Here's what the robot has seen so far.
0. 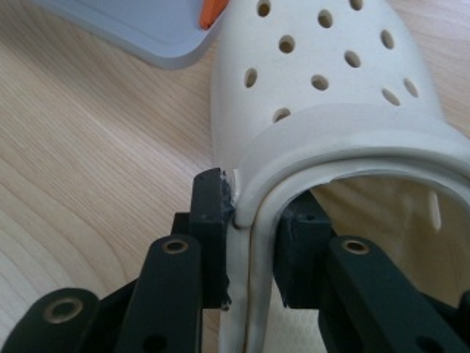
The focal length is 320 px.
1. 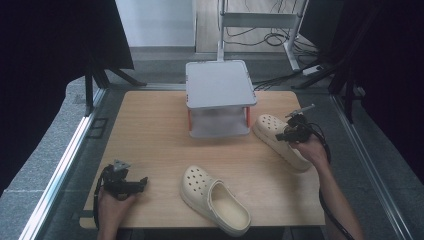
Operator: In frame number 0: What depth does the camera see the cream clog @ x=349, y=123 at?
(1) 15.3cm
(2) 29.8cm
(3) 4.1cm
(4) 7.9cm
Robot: (4)
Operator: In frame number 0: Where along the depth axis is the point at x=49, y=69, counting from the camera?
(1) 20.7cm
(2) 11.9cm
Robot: (1)
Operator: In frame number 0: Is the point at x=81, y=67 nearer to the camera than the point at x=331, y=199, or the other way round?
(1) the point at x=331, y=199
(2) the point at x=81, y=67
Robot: (1)
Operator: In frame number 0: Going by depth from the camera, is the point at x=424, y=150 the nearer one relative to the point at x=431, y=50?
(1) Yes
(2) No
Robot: (1)
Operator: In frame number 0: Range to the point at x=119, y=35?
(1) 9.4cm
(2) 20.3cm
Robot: (2)
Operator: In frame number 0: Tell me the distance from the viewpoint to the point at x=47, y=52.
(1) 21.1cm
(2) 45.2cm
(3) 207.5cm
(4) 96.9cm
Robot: (1)
